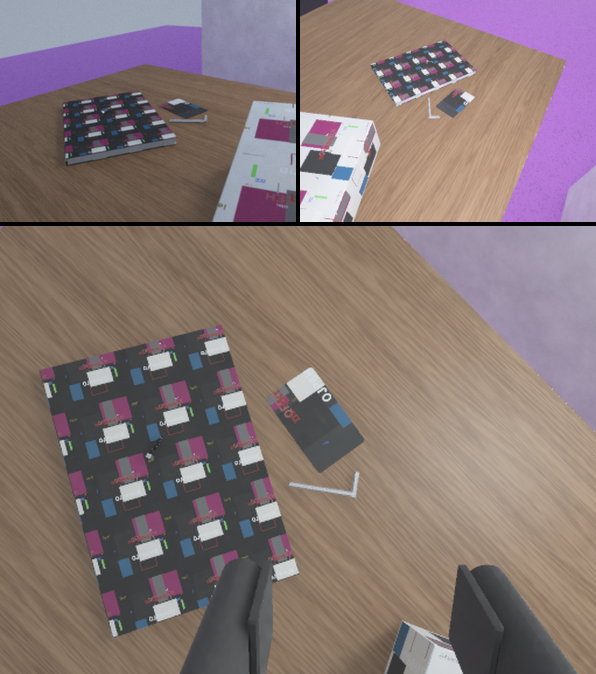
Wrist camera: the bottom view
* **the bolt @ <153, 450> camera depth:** 0.381 m
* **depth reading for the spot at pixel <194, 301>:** 0.422 m
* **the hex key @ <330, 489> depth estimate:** 0.397 m
